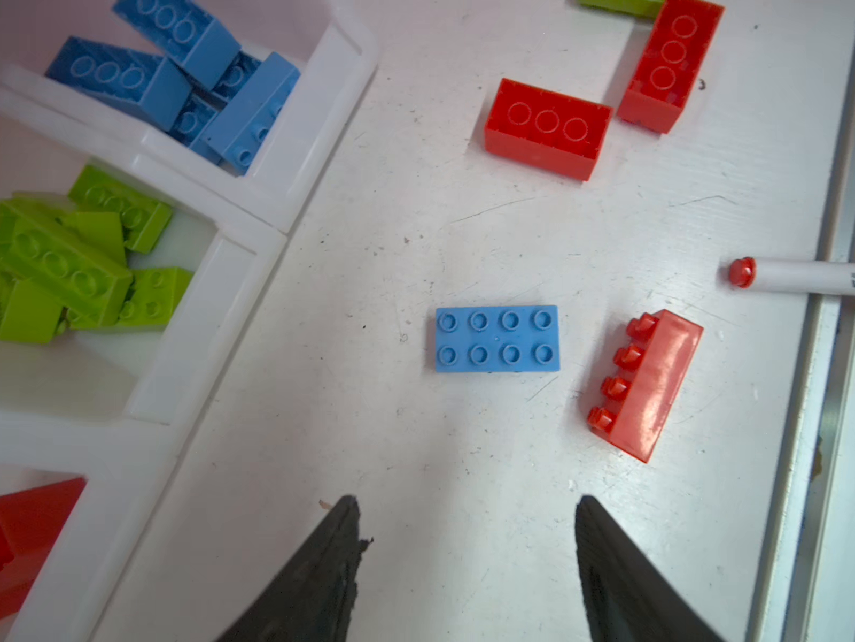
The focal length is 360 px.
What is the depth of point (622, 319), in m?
0.198
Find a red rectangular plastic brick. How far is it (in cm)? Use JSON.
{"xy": [544, 128], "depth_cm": 19.8}
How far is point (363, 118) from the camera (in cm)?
23.5
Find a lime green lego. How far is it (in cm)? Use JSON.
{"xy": [98, 192], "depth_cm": 23.0}
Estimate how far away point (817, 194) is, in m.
0.198
